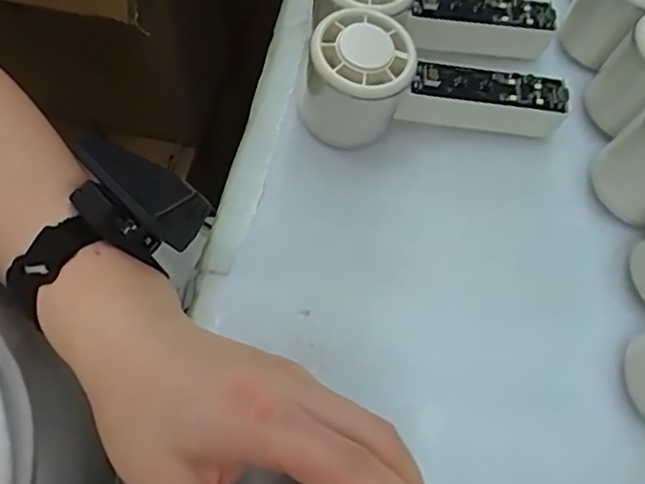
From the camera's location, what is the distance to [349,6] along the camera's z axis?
0.330m

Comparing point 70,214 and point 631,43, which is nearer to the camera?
point 70,214

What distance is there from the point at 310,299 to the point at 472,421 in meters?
0.099

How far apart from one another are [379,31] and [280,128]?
0.287 ft

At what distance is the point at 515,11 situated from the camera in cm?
38.0

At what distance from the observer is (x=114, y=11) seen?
0.493 m

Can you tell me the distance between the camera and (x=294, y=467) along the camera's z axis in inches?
8.34

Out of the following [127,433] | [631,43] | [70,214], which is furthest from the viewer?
[631,43]

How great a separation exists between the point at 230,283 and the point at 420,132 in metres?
0.145

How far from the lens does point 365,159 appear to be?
35.8 centimetres

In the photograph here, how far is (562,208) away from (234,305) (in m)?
0.191

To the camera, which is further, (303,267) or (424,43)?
(424,43)

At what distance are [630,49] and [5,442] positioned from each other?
37.5cm

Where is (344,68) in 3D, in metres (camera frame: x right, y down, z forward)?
(0.011, -0.088, 0.310)

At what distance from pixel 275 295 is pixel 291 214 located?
1.99 inches

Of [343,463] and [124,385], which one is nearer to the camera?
[343,463]

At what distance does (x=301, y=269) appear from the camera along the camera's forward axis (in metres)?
0.319

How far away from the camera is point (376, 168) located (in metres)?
0.355

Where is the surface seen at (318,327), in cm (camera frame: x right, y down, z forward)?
(-0.2, 4.4, 31.0)

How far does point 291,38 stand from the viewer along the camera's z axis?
0.405 metres

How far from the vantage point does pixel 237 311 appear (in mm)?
311

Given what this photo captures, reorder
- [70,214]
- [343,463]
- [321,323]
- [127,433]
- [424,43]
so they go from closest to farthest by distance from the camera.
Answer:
[343,463] → [127,433] → [70,214] → [321,323] → [424,43]

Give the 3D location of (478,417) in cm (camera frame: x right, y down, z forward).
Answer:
(7.5, 8.5, 29.6)
